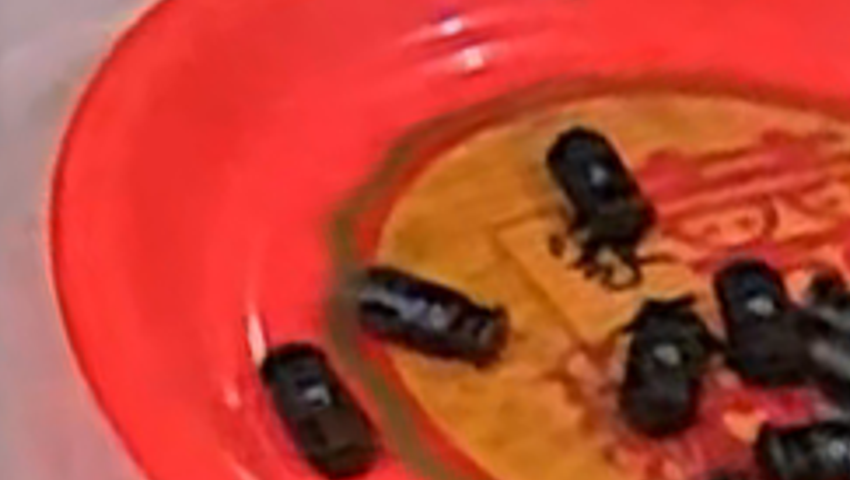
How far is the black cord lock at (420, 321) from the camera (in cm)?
48.0
